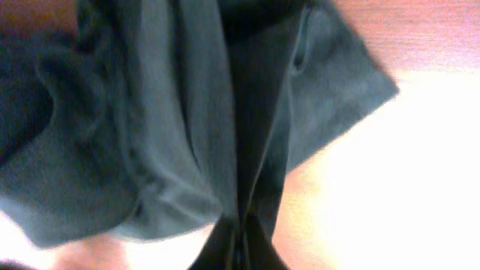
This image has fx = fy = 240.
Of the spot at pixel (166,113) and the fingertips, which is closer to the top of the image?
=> the spot at pixel (166,113)
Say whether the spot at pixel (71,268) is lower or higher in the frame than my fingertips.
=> lower
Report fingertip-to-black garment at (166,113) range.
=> 0.096 m
